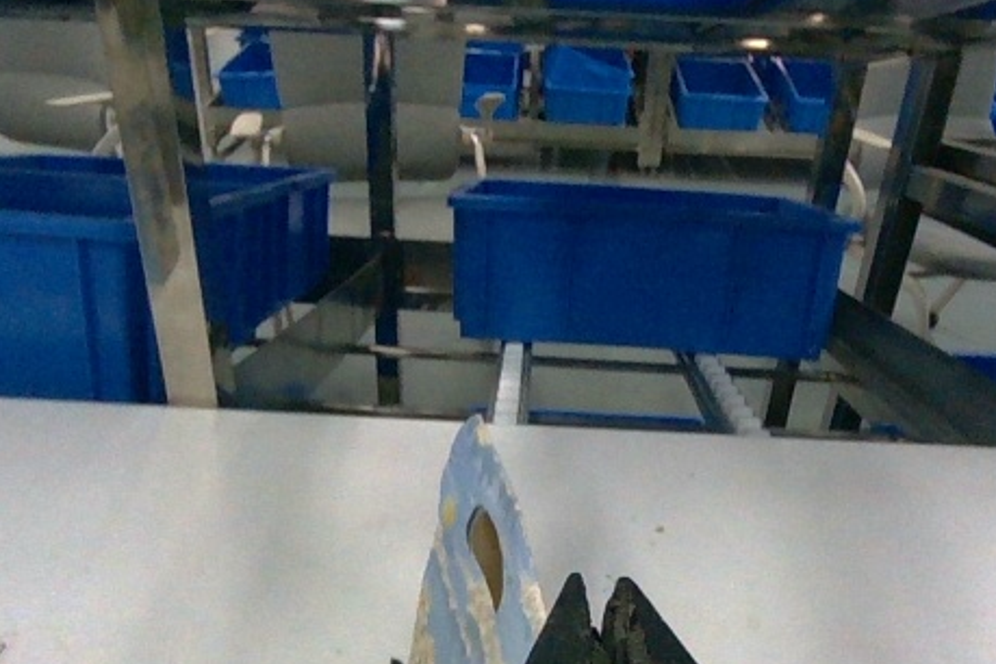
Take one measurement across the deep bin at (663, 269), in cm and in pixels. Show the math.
True size ≈ 43.7 cm
Edge pixels: (457, 256), (836, 280)
Size in pixels = √((836 − 457)² + (280 − 256)²) = 380 px
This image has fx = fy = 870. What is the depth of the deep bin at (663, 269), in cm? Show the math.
Depth = focal length × true size / size in pixels = 870 × 43.7 / 380 = 100.0 cm
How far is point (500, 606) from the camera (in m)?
0.297
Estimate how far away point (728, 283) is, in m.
1.004
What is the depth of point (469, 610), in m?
0.326
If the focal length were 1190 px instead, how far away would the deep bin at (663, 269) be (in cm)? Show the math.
Depth = focal length × true size / size in pixels = 1190 × 43.7 / 380 = 136.8 cm
